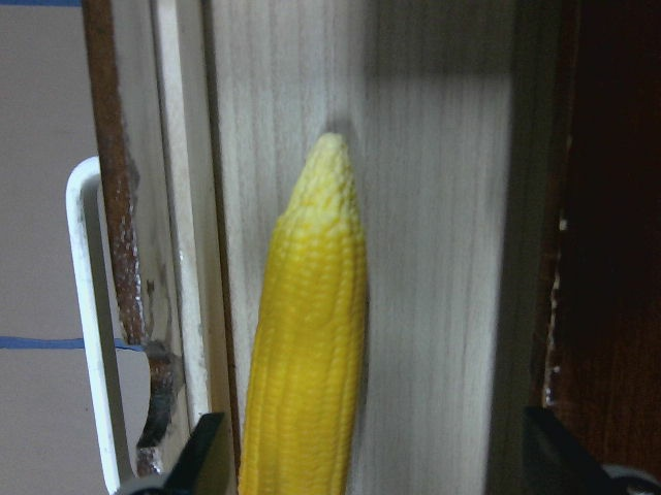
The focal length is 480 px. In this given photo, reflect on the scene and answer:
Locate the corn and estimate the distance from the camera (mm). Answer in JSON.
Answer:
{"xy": [311, 341], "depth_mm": 192}

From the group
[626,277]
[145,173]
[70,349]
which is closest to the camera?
[626,277]

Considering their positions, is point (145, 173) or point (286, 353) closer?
point (145, 173)

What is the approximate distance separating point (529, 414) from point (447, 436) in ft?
0.39

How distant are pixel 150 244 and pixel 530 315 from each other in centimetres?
13.7

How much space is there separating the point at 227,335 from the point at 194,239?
61mm

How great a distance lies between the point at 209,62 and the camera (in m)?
0.21

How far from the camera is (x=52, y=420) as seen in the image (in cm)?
37.4

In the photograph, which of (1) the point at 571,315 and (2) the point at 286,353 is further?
(2) the point at 286,353

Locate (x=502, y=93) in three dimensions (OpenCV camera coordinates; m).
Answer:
(0.075, -0.069, 0.212)

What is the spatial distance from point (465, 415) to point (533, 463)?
10.9 centimetres

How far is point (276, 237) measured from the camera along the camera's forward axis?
200mm

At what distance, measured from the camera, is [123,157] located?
16.1 cm

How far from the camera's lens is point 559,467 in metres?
0.12

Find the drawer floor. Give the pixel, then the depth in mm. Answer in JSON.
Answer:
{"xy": [444, 259], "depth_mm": 228}

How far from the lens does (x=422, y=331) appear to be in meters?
0.24

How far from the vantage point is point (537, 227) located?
0.517ft

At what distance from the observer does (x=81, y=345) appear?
363 mm

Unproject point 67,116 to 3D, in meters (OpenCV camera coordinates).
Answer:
(-0.184, -0.093, 0.332)
